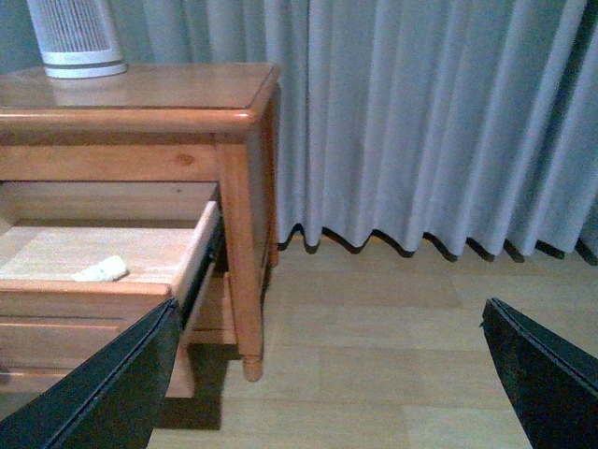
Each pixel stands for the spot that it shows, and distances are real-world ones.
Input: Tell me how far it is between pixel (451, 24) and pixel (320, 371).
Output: About 74.5cm.
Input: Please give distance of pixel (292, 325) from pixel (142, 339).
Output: About 77.8cm.
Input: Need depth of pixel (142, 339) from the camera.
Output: About 8.2cm.
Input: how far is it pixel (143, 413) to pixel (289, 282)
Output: About 89.5cm.
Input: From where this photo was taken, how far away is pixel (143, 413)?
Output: About 8.3cm.
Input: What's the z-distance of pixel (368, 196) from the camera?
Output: About 99.3cm.
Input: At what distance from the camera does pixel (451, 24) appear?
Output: About 75.0cm.
